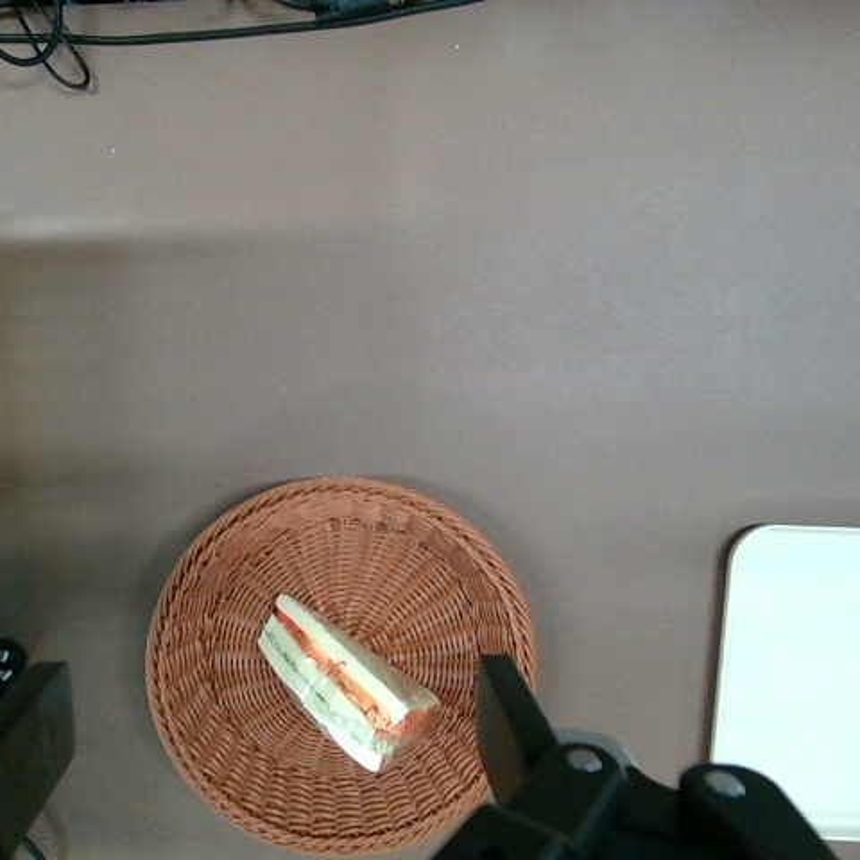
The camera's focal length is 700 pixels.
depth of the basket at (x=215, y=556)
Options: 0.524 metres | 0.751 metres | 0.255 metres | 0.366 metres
0.524 metres
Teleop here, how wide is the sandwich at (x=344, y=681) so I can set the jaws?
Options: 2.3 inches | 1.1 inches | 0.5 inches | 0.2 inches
2.3 inches
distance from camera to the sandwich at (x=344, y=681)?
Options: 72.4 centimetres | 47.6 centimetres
47.6 centimetres
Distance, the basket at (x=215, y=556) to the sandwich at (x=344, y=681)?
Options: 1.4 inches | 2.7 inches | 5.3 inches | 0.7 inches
5.3 inches
